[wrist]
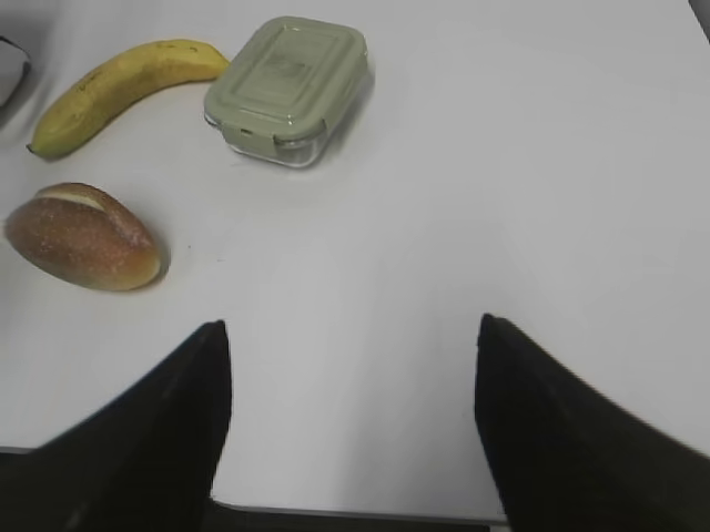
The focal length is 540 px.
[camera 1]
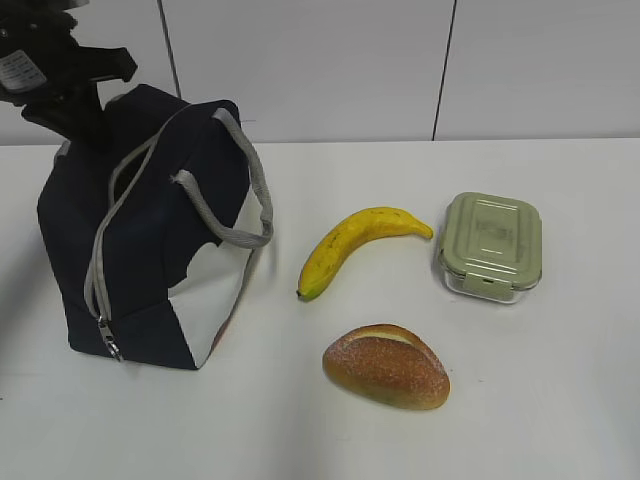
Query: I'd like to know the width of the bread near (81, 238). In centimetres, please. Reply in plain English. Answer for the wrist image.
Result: Approximately 6.5 centimeters.
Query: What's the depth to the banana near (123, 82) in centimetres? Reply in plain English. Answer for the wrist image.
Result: Roughly 50.1 centimeters from the viewpoint.
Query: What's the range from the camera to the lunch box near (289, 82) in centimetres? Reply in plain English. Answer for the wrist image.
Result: 43.6 centimeters, roughly.
